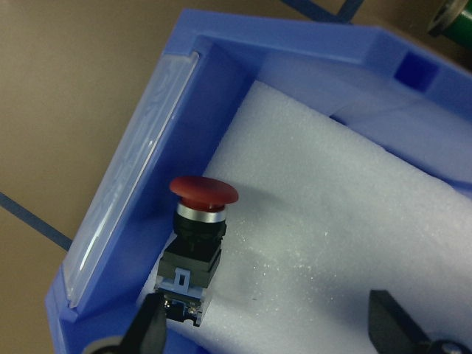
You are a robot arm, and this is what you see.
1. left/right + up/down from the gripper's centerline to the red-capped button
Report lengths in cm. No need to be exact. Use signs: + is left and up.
3, 5
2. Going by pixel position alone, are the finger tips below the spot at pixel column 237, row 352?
no
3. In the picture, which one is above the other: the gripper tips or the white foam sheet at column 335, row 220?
the white foam sheet at column 335, row 220
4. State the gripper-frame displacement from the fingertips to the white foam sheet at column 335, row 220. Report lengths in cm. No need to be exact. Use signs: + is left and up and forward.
-5, 3, 5
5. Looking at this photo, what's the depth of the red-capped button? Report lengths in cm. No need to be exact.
18
